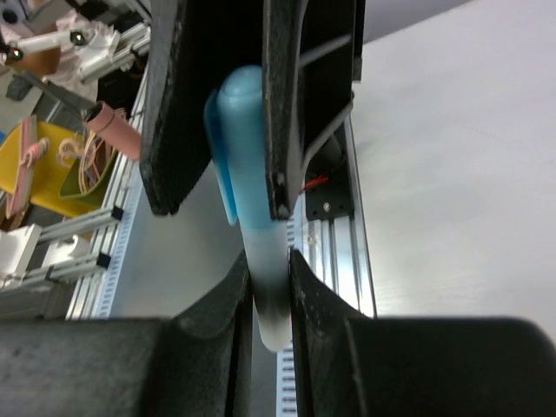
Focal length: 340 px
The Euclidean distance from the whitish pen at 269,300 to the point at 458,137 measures 43.8 centimetres.
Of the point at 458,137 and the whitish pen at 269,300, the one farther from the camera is the point at 458,137.
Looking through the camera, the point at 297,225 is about 51.0 centimetres away.
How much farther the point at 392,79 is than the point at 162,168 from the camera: 49.5 centimetres.
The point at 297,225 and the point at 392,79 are 29.4 centimetres apart.
